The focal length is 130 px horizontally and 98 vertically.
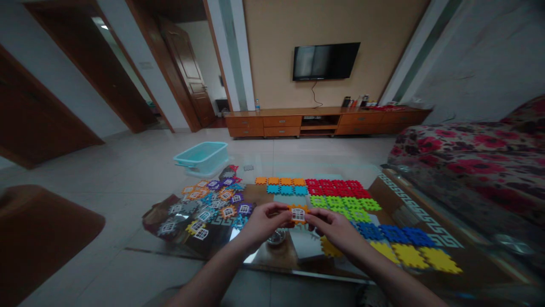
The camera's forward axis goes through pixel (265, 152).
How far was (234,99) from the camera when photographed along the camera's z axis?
6.515 ft

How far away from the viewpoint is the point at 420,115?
152.2 centimetres

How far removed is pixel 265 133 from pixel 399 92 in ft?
6.180

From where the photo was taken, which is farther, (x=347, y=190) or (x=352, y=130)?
(x=352, y=130)

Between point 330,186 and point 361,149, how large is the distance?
5.858ft

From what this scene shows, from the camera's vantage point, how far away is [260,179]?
0.609m

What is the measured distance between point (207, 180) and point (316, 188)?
0.502 m

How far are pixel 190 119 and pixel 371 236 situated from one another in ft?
9.446

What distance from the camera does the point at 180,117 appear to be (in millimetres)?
2367

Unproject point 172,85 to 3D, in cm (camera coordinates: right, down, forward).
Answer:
(-136.0, -129.6, 192.2)

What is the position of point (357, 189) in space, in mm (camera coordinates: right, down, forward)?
(369, 194, 525)

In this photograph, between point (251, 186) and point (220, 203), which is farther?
point (251, 186)

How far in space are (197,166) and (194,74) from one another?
2.854 m

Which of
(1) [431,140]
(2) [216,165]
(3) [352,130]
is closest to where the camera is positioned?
(2) [216,165]

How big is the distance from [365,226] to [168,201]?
35.90 inches

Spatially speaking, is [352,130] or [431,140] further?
[352,130]

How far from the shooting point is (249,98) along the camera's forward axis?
6.239 ft

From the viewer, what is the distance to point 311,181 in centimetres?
58.3

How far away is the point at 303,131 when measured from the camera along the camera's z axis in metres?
1.943

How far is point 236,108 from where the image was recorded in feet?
6.695

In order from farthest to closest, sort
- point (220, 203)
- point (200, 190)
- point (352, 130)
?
point (352, 130), point (200, 190), point (220, 203)

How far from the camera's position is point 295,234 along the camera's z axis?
0.544 m

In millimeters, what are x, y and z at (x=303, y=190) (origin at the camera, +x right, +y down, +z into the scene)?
(154, 204, 534)
